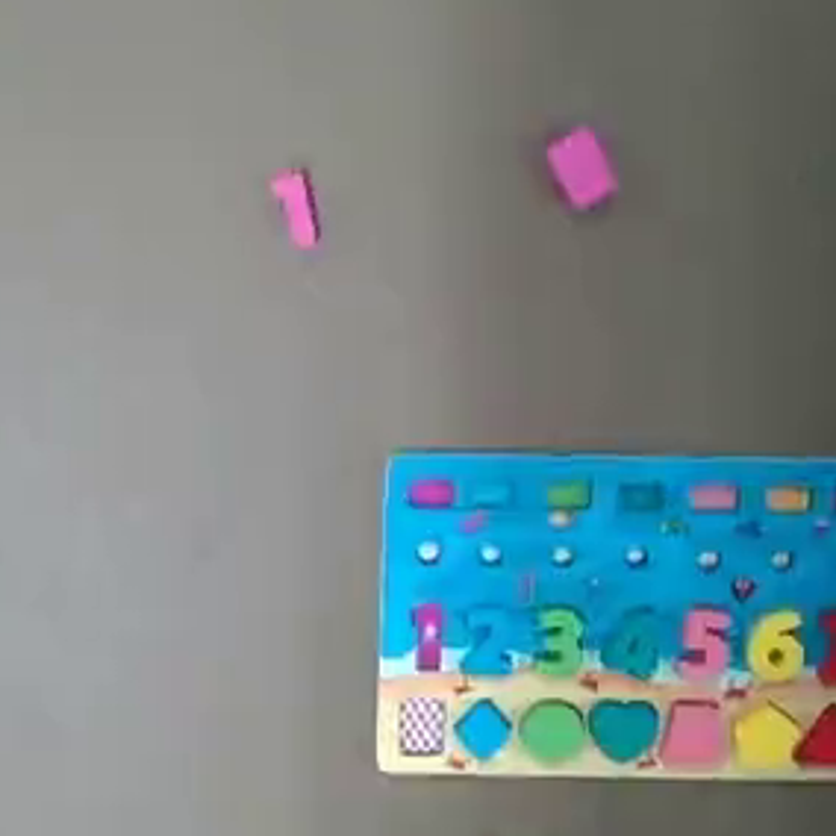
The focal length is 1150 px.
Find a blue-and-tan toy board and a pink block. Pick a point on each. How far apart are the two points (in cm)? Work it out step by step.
Blue-and-tan toy board: at (593, 613), depth ≈ 60.5 cm
Pink block: at (578, 160), depth ≈ 54.6 cm
Offset across the image ≈ 22.3 cm
Depth offset = 60.5 - 54.6 = 5.9 cm
Total distance = √(offset across the image² + depth offset²) = √(22.3² + 5.9²) = 23.1 cm
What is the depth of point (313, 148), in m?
0.558
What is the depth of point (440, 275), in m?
0.570
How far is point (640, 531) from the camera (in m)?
0.595
